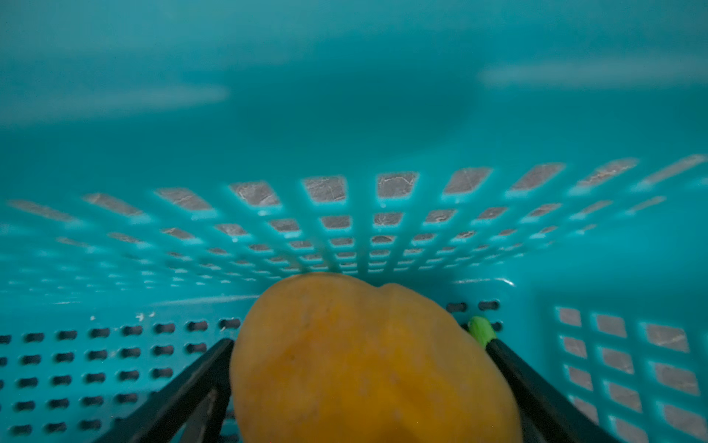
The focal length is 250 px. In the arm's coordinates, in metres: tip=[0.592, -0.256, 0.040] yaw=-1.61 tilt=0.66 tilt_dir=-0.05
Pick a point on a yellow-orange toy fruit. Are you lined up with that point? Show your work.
Yellow-orange toy fruit: at (367, 360)
Where the gripper would land, going straight down: (356, 357)
Error right in the picture ≈ 0.003 m
Error up in the picture ≈ 0.009 m
Picture right, in the arm's axes = (cos(yaw), sin(yaw)) = (cos(-1.61), sin(-1.61)) = (-0.039, -0.999)
Picture up, in the arm's axes = (-sin(yaw), cos(yaw)) = (0.999, -0.039)
Move = error right × picture right + error up × picture up = 0.003 × (-0.039, -0.999) + 0.009 × (0.999, -0.039) = (0.009, -0.003) m
Goal = tip + move = (0.592, -0.256) + (0.009, -0.003) = (0.601, -0.259) m
Distance to move = √(0.009² + (-0.003)²) = 0.009 m
Lined up (within 0.02 m)? 0.009 < 0.02, so yes
